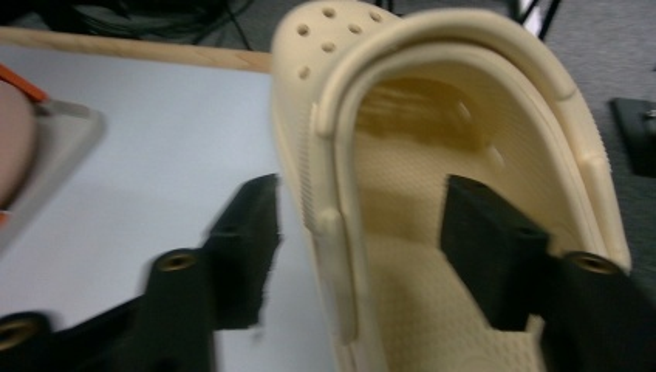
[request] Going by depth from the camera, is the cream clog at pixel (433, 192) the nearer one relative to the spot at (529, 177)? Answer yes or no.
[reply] No.
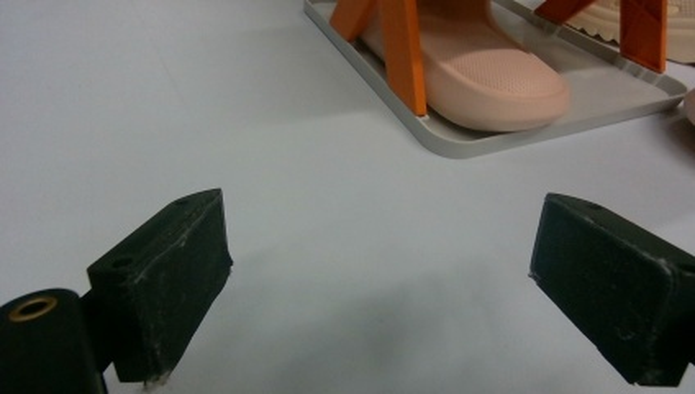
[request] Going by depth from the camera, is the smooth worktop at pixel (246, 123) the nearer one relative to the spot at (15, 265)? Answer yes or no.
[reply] No.
